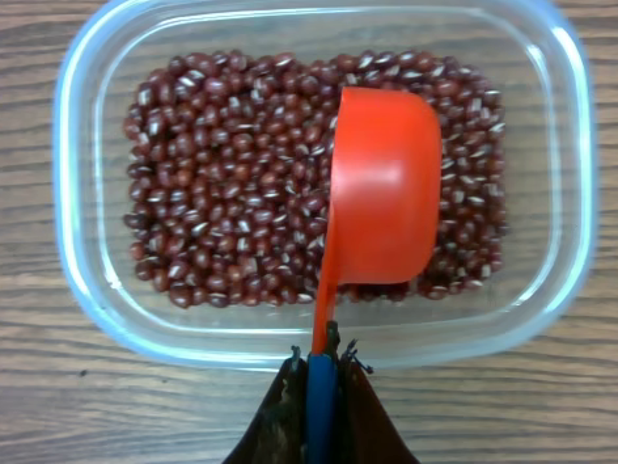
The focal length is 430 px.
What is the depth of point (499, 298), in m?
0.20
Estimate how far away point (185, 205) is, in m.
0.15
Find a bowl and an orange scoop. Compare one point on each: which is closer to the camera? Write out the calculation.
Bowl: pixel (504, 32), depth: about 19.6 cm
Orange scoop: pixel (388, 142), depth: about 11.2 cm
Depths: 11.2 < 19.6
Answer: orange scoop
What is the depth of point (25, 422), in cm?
19.6
